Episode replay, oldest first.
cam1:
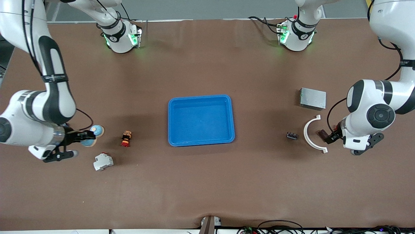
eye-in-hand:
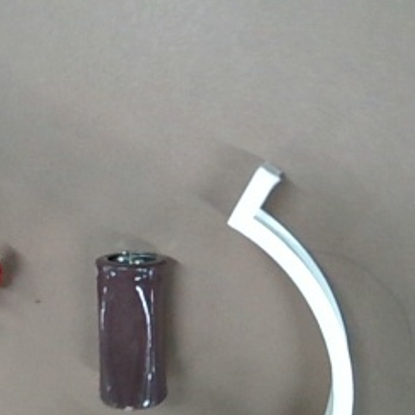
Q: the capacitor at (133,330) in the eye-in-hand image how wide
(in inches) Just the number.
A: 1.1
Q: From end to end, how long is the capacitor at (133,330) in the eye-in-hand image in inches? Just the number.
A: 2.6
